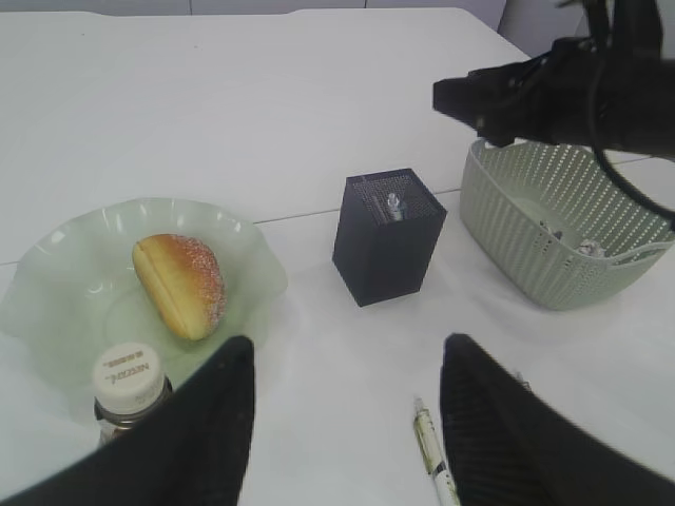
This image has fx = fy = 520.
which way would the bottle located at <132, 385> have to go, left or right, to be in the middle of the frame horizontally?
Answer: Right.
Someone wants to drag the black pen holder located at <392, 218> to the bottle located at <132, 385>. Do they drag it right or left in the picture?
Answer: Left.
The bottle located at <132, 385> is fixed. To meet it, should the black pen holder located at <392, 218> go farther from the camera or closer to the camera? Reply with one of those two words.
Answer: Closer.
